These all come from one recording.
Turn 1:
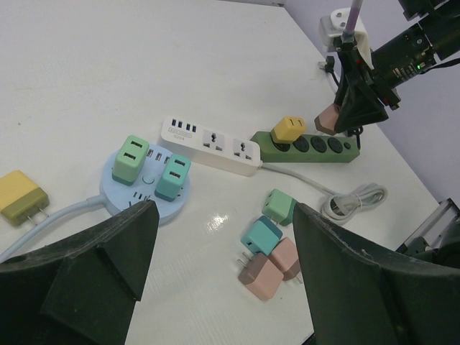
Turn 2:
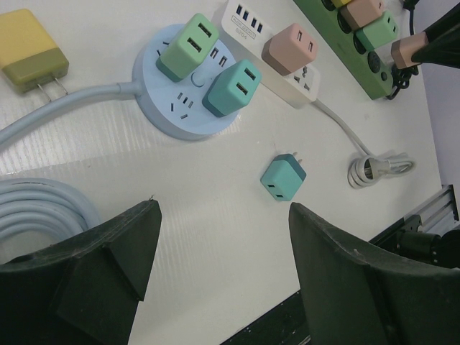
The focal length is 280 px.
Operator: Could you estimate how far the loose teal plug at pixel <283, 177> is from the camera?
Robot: Roughly 32.7 cm.
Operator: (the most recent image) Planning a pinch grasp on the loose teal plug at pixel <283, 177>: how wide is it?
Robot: About 4.5 cm, judging by the image.
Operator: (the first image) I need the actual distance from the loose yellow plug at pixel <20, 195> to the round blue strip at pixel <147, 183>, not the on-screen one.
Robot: That's roughly 12.7 cm.
